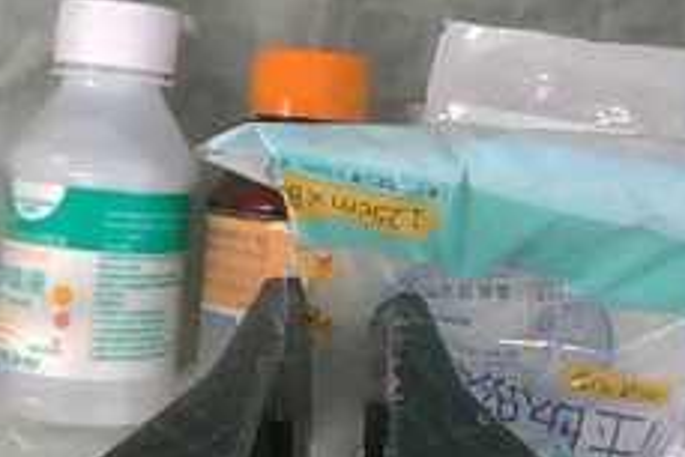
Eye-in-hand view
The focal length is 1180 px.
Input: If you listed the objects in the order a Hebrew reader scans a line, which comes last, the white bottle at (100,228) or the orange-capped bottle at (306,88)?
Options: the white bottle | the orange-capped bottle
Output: the white bottle
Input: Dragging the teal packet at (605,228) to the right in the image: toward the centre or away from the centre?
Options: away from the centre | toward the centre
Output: away from the centre
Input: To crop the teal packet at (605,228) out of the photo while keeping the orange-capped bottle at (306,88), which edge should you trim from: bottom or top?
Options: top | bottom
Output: bottom
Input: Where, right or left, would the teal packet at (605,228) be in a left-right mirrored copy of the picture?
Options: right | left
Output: left
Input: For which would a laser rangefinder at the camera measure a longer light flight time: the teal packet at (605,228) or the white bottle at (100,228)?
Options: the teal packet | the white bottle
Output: the white bottle
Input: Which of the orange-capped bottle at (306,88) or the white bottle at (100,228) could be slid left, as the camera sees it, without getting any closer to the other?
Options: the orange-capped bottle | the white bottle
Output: the white bottle
